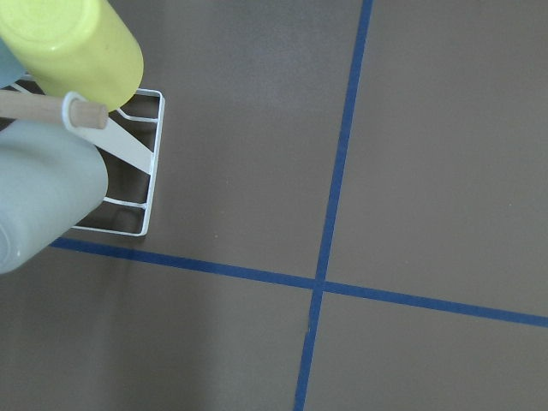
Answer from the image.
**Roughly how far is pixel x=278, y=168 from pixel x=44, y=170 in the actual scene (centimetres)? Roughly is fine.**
Taking depth into account, pixel x=278, y=168 and pixel x=44, y=170 are 20 centimetres apart.

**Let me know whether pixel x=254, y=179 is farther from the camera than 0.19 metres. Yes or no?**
yes

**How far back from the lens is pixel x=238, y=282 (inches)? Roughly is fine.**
The camera sees pixel x=238, y=282 at a depth of 14 inches.

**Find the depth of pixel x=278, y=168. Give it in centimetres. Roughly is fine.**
The depth of pixel x=278, y=168 is 37 centimetres.

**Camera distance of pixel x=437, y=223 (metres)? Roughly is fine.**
Pixel x=437, y=223 lies at roughly 0.38 metres from the camera.

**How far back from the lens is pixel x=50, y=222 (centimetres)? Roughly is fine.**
Relative to the camera, pixel x=50, y=222 sits at a depth of 22 centimetres.

